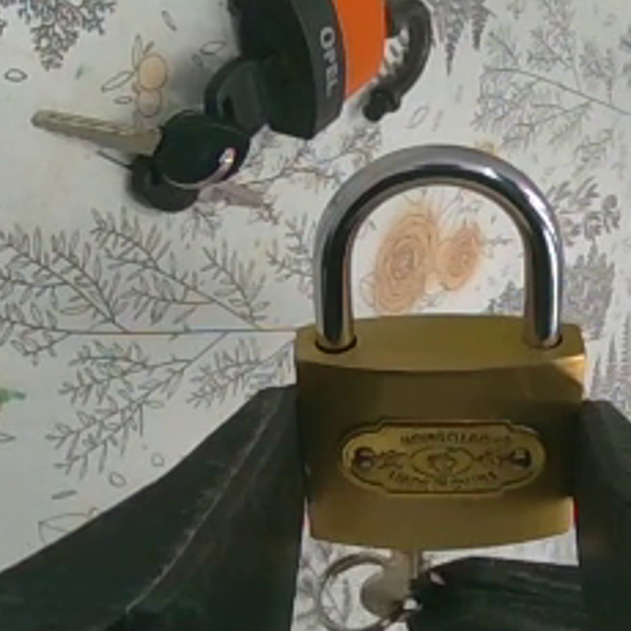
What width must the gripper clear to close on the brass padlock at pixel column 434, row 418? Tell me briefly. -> The brass padlock at pixel column 434, row 418: about 3.6 cm.
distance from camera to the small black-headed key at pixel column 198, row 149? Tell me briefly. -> Somewhere near 27.4 cm.
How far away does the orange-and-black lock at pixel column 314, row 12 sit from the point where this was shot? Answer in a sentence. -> That's 28.7 cm.
